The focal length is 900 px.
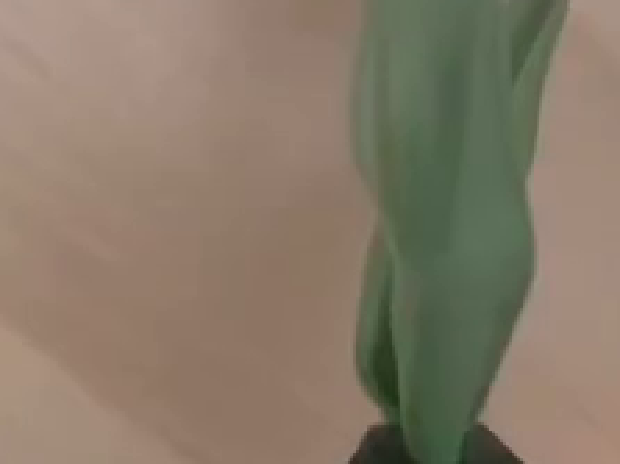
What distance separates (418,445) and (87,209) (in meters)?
0.065

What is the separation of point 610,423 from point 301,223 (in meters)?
0.064

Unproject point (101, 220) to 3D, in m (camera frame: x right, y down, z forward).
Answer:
(-0.030, -0.001, 0.132)

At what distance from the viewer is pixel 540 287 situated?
0.486 ft

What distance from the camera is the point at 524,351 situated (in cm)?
14.8

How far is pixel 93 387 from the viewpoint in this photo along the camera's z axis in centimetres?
13.3

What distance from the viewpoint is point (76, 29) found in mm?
131

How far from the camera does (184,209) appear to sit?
13.5cm

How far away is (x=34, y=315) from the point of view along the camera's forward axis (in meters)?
0.131

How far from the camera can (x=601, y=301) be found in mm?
151

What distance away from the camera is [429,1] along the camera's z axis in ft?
0.298

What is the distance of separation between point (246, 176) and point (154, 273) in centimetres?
2.0

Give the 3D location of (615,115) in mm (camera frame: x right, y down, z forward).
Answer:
(51, -19, 150)

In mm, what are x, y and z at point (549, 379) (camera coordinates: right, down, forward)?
(40, 25, 149)

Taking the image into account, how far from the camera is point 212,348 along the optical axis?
136mm
